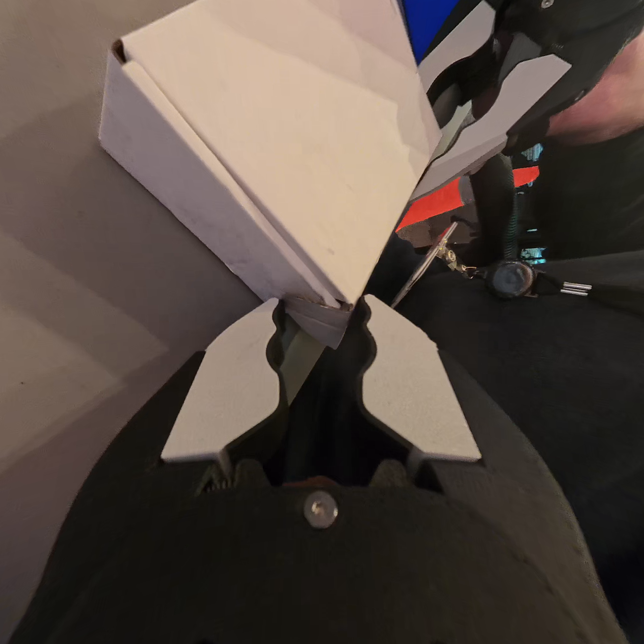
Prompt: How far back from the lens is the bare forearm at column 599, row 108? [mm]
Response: Roughly 189 mm from the viewpoint.

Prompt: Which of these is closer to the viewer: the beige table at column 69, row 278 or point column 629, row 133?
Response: It looks like the beige table at column 69, row 278 is nearer.

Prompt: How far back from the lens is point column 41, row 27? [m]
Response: About 0.091 m from the camera.

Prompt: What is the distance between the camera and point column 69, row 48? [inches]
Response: Roughly 3.8 in.

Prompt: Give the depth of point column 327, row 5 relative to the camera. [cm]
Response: Roughly 11.3 cm.

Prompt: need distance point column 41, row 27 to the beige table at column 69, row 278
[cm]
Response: Best guess: 8.4 cm.

